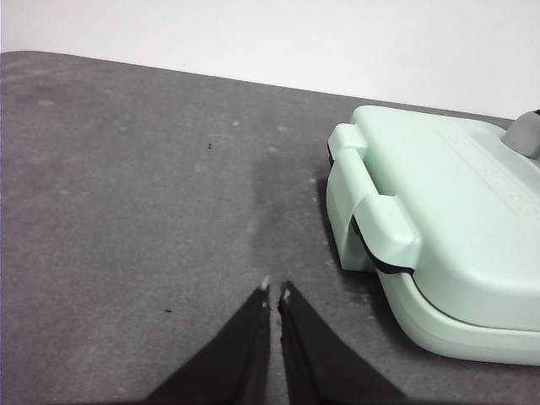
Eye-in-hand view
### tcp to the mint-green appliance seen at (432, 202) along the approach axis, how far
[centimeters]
Still 12.6 centimeters.

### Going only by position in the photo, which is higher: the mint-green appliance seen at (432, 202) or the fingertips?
In the photo, the mint-green appliance seen at (432, 202) appears higher than the fingertips.

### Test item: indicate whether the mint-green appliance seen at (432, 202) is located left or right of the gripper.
From what I can see, right.

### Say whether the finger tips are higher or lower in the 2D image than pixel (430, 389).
In the 2D image, the finger tips appear higher than pixel (430, 389).

